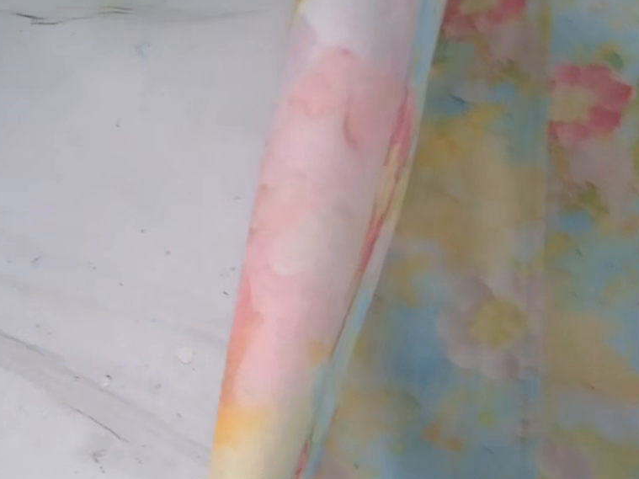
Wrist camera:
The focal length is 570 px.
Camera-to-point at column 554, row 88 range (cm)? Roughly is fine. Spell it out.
thirty-two centimetres
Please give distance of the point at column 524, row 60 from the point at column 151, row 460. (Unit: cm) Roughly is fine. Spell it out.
twenty-seven centimetres
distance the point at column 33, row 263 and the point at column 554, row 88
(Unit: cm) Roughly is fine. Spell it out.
thirty centimetres
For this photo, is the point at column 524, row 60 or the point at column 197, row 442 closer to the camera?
the point at column 197, row 442
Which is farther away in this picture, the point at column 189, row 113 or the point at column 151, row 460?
the point at column 189, row 113
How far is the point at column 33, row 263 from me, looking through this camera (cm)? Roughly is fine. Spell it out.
thirty-four centimetres
